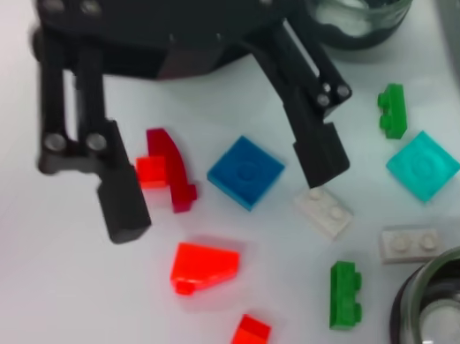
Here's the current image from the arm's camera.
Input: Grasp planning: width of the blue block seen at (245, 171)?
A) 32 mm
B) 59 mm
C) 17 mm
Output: A) 32 mm
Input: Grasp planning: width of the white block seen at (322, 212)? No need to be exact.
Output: 20 mm
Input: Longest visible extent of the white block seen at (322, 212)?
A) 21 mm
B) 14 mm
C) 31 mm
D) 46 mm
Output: C) 31 mm
